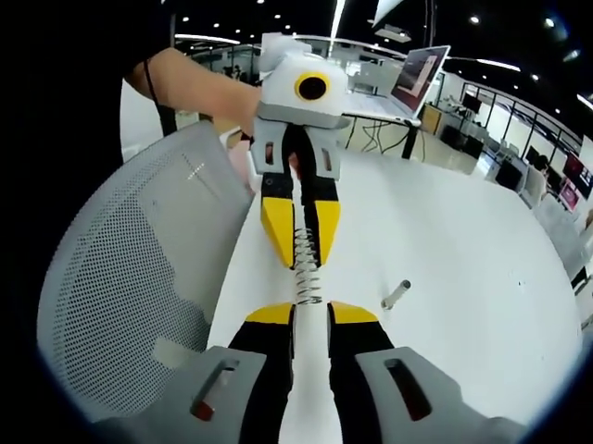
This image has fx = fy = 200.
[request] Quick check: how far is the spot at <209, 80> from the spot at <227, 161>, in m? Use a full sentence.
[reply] The direct distance between the spot at <209, 80> and the spot at <227, 161> works out to 0.150 metres.
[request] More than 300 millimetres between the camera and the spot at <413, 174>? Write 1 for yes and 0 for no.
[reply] 1
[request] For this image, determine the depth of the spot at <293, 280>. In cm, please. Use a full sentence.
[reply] Measured from the camera, the spot at <293, 280> is 24.4 centimetres away.
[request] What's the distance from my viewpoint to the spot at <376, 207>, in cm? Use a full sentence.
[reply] In camera coordinates, the spot at <376, 207> has a depth of 36.8 centimetres.
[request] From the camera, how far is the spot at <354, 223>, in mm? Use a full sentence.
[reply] Seen from the camera, the spot at <354, 223> lies at a depth of 330 millimetres.
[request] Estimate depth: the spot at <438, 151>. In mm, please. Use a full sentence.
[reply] From the lens, the spot at <438, 151> is about 3146 millimetres away.
